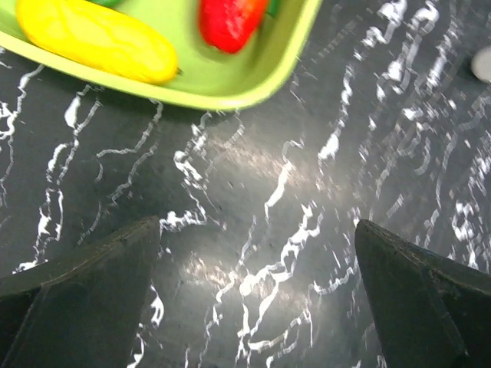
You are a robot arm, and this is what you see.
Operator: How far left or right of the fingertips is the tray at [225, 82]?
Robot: left by 3.1 centimetres
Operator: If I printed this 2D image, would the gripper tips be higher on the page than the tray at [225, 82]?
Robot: no
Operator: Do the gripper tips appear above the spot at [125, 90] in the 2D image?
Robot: no
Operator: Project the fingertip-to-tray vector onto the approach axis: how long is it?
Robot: about 18.9 centimetres
